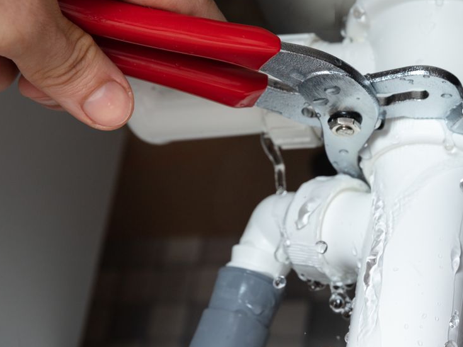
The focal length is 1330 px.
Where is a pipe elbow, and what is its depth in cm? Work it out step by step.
Pixel: (264, 238)
Endpoints: (254, 270), (278, 194)
Apparent size = sqrt((278 - 254)^2 + (270 - 194)^2) = 80 px
Actual size: about 2.8 cm
Depth = focal length * actual size / apparent size = 1330 * 2.8 / 80 = 46.5 cm
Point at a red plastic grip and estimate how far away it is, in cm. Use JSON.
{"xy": [174, 72], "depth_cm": 43.0}
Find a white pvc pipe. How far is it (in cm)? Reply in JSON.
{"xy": [417, 249], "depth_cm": 40.0}
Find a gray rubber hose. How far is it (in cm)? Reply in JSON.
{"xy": [237, 315], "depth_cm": 46.7}
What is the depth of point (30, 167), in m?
0.61
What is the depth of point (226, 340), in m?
0.46
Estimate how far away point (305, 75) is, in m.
0.41
